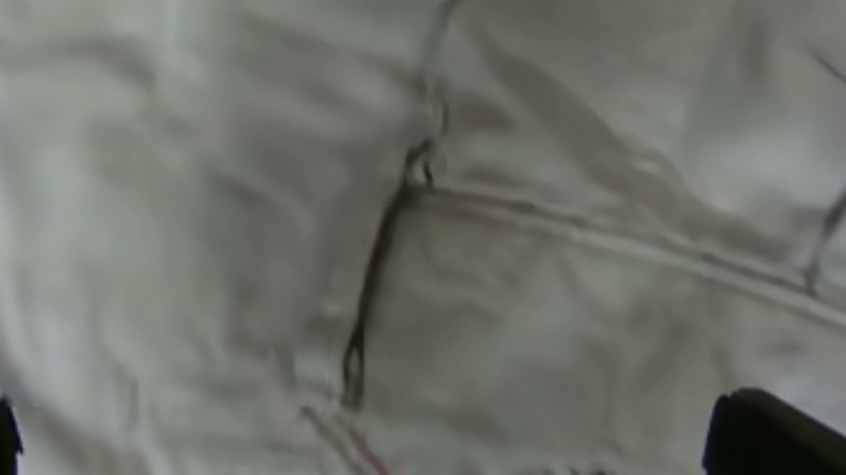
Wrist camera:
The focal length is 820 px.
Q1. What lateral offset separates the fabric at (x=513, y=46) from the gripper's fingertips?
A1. Close to 3.2 cm to the right.

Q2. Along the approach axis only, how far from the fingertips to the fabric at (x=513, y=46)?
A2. 9.0 cm ahead.

